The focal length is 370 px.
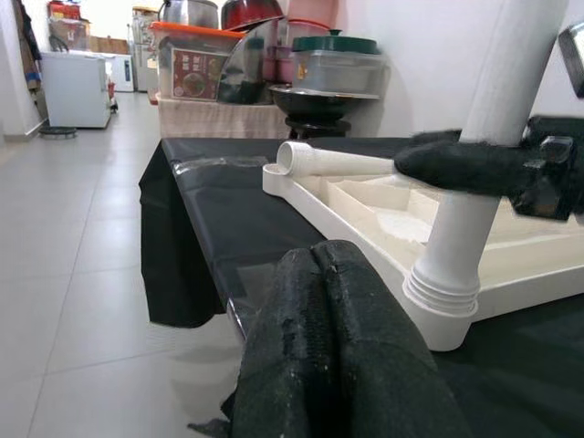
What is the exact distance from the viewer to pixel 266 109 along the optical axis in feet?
5.089

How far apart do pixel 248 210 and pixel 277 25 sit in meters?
1.319

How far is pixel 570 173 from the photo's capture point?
0.212 m

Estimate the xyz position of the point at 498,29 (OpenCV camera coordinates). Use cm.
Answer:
(11.9, -11.2, 22.4)

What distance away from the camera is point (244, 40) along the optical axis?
1.476 meters

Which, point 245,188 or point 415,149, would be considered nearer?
point 415,149

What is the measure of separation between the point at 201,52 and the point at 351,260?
152.2 centimetres

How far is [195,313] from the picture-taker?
3.403ft

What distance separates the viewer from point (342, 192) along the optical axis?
49.7cm

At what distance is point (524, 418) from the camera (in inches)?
9.50

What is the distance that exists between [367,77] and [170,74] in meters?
0.745

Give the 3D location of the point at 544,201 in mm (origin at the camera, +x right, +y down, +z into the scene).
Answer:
(143, -9, 218)

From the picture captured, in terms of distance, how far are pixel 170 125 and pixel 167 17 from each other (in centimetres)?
58.3

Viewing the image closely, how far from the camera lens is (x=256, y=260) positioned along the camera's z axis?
390 millimetres

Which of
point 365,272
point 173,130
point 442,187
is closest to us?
point 365,272

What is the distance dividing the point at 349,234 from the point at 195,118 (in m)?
1.251

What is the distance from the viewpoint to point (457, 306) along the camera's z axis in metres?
0.267

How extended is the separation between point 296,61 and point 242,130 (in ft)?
1.143

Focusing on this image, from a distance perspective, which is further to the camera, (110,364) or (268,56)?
(268,56)

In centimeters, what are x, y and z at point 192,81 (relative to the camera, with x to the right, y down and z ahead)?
(-41.8, -52.3, 144.3)

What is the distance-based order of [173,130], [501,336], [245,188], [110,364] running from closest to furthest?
[501,336] < [245,188] < [110,364] < [173,130]

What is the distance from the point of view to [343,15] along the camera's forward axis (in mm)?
1556

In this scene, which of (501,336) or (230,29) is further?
(230,29)
